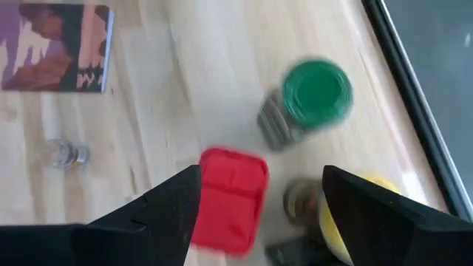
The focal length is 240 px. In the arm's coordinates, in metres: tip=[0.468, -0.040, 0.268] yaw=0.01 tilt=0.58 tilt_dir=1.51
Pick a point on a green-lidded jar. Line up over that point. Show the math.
Green-lidded jar: at (316, 90)
Going straight down, the gripper lands at: (240, 183)
Offset right in the picture ≈ 0.039 m
Offset up in the picture ≈ 0.054 m
Picture right, in the arm's axes = (cos(yaw), sin(yaw)) = (cos(0.01), sin(0.01)) = (1.000, 0.010)
Picture up, in the arm's axes = (-sin(yaw), cos(yaw)) = (-0.010, 1.000)
Move = offset right × picture right + offset up × picture up = 0.039 × (1.000, 0.010) + 0.054 × (-0.010, 1.000) = (0.038, 0.054) m
New position = tip + move = (0.468, -0.040) + (0.038, 0.054) = (0.506, 0.014) m
Length of the move = √(0.038² + 0.054²) = 0.066 m
Lined up already (within 0.02 m)? 0.066 ≥ 0.02, so no
